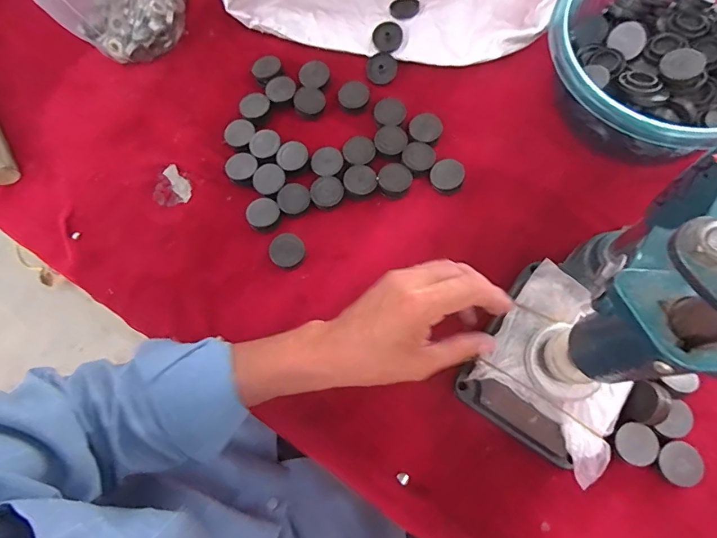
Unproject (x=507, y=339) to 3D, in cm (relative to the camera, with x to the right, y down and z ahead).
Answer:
(12.4, 5.8, 36.9)

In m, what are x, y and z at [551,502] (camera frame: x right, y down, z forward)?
(0.156, 0.188, 0.359)

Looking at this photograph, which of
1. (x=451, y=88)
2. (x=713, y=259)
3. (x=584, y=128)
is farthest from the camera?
(x=451, y=88)

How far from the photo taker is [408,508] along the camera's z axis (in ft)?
1.209

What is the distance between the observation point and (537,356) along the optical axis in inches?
13.55

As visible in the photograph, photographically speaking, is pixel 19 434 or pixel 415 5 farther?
pixel 415 5

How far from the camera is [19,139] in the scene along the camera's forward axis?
1.675 ft

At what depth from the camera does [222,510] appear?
405mm

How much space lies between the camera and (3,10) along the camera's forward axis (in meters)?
0.569

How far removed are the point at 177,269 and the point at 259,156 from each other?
0.466 feet

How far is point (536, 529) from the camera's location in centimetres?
35.4

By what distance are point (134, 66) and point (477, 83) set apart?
1.309ft

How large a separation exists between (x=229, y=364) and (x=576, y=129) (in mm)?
380

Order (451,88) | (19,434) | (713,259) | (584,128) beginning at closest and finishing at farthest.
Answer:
(713,259)
(19,434)
(584,128)
(451,88)

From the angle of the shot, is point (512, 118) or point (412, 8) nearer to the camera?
point (512, 118)

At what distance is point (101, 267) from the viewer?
45.4 centimetres

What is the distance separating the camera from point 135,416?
1.091ft

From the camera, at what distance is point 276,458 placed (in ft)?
1.653

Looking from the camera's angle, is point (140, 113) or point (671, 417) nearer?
point (671, 417)

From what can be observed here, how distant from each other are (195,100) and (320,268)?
0.815 feet

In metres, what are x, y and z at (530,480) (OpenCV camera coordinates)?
(0.141, 0.174, 0.366)

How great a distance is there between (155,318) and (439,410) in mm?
281

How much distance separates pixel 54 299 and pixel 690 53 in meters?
1.438
